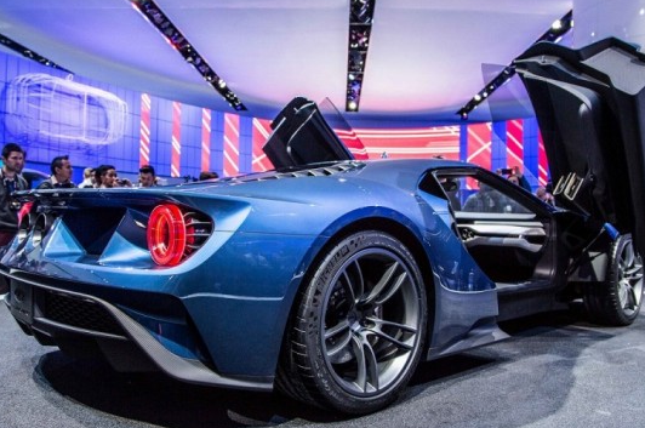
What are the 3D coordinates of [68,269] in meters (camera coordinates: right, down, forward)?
(-0.89, 0.19, 1.76)

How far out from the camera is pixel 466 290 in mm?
2336

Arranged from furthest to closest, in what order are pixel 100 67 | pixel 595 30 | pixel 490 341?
pixel 100 67 → pixel 595 30 → pixel 490 341

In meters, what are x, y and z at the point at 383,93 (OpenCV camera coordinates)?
(1.87, -3.66, 14.99)

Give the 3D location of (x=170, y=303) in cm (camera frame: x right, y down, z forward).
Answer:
(-49, 29, 162)

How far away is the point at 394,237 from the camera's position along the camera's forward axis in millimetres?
2161

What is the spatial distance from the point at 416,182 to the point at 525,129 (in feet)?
50.8

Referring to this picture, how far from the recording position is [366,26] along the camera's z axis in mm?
9758

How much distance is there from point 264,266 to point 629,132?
7.93 feet

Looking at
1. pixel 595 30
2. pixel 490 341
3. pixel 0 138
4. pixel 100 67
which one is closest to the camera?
pixel 490 341

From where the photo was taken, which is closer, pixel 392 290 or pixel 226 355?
pixel 226 355

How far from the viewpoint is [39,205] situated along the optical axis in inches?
85.5

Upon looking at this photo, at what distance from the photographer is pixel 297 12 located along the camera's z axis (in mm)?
9197

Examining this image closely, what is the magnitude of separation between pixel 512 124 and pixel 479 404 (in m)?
16.2

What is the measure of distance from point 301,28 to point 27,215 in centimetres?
863

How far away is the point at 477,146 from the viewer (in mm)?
17611

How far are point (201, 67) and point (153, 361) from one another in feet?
40.4

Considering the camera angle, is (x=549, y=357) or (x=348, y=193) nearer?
(x=348, y=193)

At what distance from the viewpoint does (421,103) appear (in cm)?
1610

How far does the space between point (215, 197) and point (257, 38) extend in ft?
31.8

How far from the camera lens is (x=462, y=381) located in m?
2.38

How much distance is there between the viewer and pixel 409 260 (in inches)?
83.1

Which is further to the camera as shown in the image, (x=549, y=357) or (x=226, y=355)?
(x=549, y=357)
